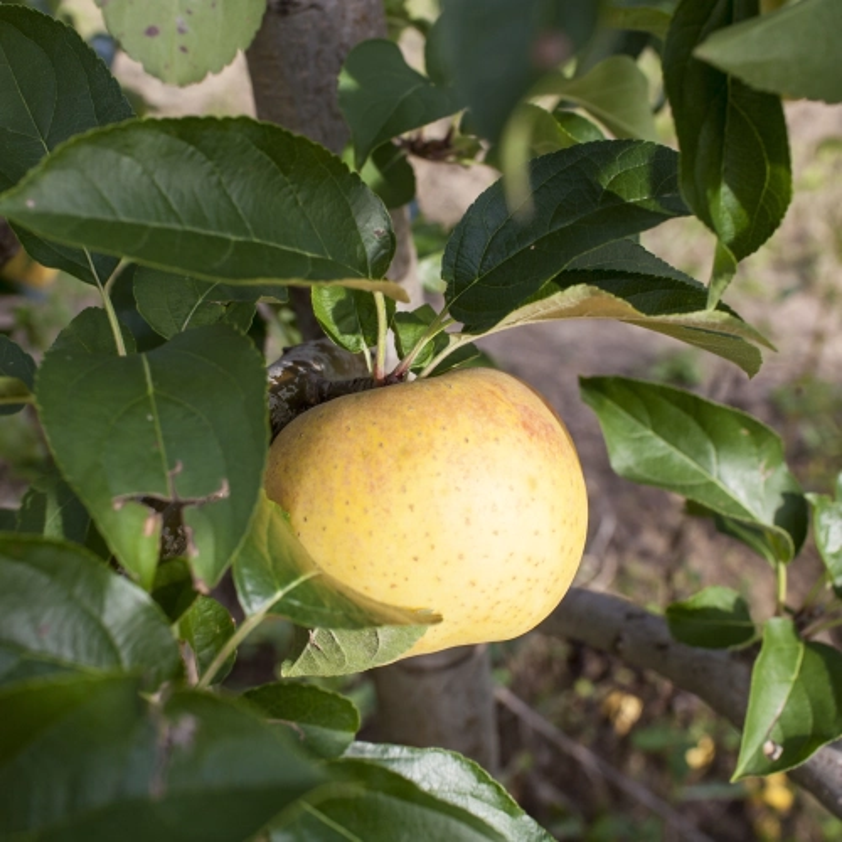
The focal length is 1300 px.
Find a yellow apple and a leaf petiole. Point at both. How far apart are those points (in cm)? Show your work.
Yellow apple: pixel (438, 500), depth: about 29.4 cm
Leaf petiole: pixel (248, 630), depth: about 27.6 cm
Difference in the image plane: about 4.8 cm
Depth difference = 29.4 - 27.6 = 1.8 cm
Distance = sqrt(difference in the image plane^2 + depth difference^2) = sqrt(4.8^2 + 1.8^2) = 5.1 cm
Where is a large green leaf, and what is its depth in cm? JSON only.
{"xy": [640, 303], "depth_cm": 31.2}
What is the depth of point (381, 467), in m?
0.296
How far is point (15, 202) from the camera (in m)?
0.248
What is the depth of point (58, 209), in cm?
25.2
